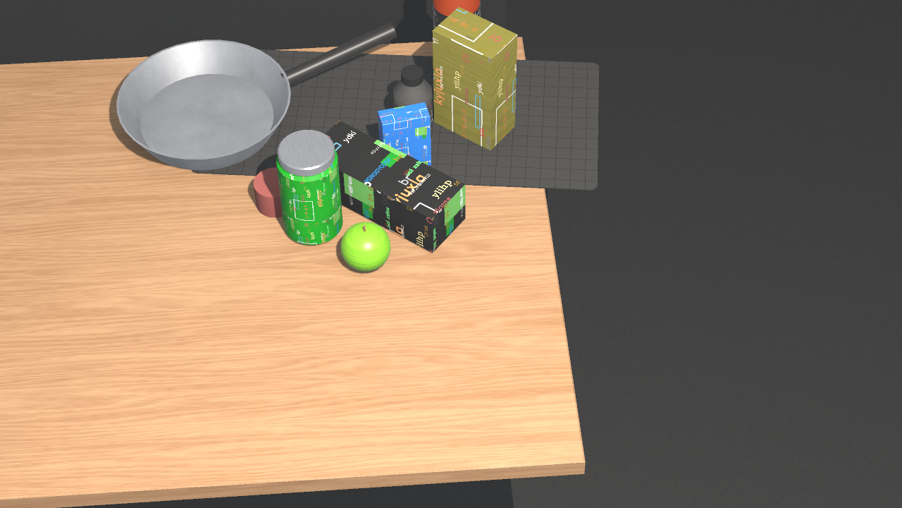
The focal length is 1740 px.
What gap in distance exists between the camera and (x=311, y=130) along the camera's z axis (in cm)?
221.4

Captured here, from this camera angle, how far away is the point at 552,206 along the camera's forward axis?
342.9 centimetres

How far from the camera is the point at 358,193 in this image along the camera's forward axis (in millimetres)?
2281

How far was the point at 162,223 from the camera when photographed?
230.6 cm

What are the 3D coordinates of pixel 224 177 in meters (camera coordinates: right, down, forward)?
(-0.308, -0.104, 2.362)

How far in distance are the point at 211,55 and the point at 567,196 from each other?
1135mm

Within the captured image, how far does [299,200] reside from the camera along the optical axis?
7.250ft

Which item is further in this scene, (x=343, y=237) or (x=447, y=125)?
(x=447, y=125)

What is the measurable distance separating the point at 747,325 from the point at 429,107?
109.2 centimetres

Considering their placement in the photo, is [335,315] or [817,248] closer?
[335,315]

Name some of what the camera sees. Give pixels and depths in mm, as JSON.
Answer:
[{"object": "jar", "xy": [309, 187], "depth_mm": 2190}, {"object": "pan", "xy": [217, 98], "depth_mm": 2456}]

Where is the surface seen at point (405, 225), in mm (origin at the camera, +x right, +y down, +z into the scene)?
(-59, -37, 2261)

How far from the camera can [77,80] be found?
249.2 centimetres

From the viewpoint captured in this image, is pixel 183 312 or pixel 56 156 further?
pixel 56 156

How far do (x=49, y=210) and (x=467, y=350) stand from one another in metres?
0.607

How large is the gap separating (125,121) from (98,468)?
1.794ft

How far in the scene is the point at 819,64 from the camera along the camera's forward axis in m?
3.696

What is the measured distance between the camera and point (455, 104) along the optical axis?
2.369 metres
